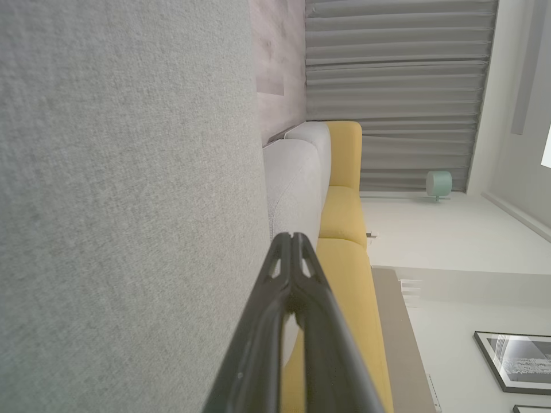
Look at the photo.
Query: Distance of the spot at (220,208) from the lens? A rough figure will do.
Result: 257 millimetres
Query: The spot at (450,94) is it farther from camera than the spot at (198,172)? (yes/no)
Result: Yes
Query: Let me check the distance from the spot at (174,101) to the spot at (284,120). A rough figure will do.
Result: 2220 millimetres
